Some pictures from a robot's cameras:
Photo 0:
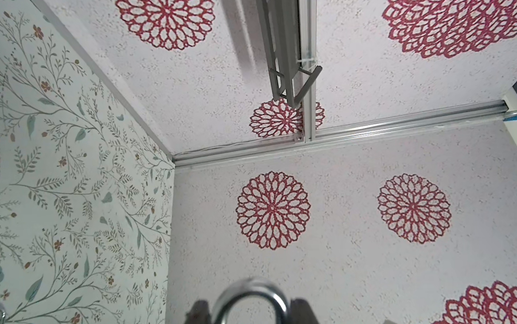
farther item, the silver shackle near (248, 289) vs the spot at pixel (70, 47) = The spot at pixel (70, 47).
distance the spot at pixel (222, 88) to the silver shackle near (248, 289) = 653 mm.
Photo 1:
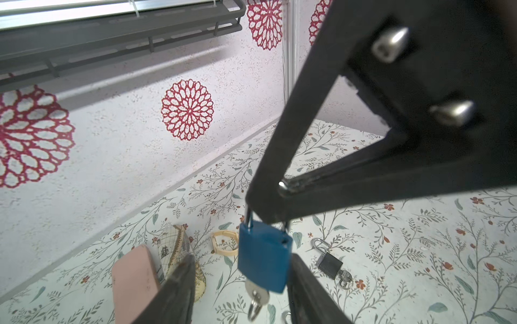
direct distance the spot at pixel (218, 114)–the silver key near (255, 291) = 584 mm.
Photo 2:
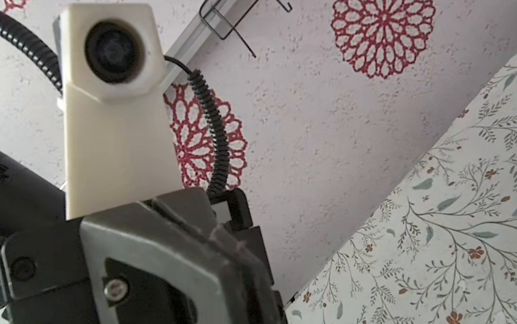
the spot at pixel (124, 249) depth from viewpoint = 117 mm.
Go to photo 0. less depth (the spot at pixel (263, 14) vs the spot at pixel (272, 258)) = The spot at pixel (263, 14).
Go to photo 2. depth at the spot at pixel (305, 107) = 648 mm.
